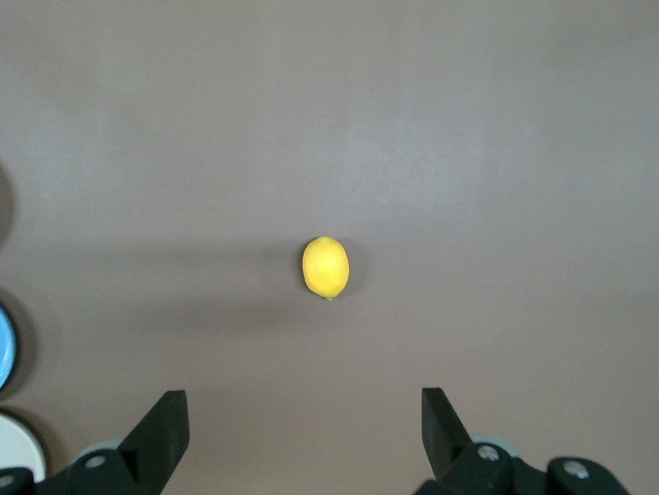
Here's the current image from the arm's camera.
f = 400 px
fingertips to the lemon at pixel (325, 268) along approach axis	0.354 m
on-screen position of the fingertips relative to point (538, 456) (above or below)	above
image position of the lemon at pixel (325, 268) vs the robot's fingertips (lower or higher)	higher
